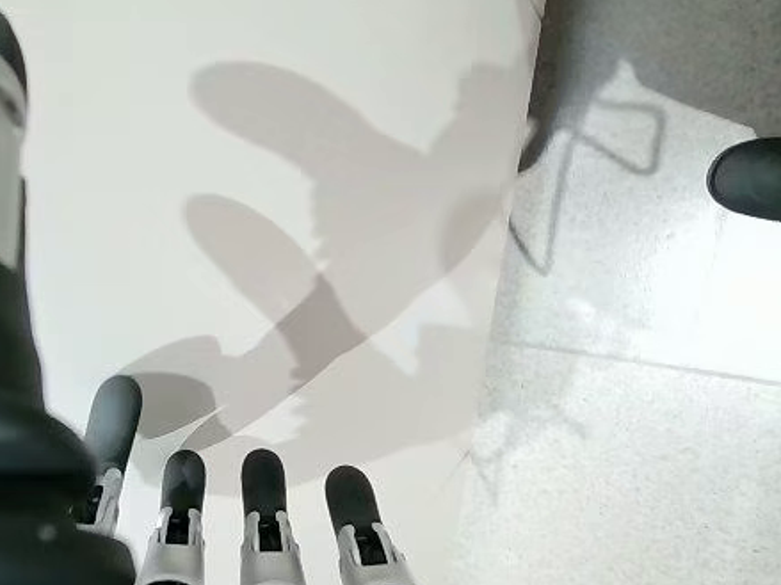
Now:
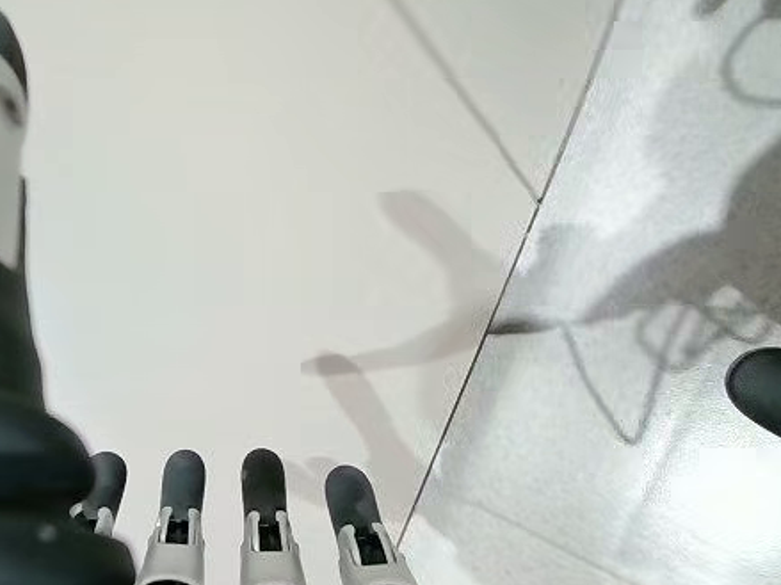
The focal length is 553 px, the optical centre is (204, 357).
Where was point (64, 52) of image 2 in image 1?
out of view
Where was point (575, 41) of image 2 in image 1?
out of view
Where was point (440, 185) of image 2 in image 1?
[471, 12]
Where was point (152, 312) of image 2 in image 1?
[274, 196]
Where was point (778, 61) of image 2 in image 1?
out of view
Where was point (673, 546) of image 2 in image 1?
[736, 326]
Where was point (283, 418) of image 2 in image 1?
[382, 290]
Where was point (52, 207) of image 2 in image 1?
[187, 94]
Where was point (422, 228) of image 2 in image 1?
[462, 63]
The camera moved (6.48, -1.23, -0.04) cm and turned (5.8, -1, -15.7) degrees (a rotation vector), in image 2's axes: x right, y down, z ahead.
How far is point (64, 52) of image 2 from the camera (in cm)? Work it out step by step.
Same point in image 1: out of view, so can't triangulate
Estimated depth ≈ 16.4 cm
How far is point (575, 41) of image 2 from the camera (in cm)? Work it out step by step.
Same point in image 1: out of view, so can't triangulate
Estimated depth ≈ 45.7 cm
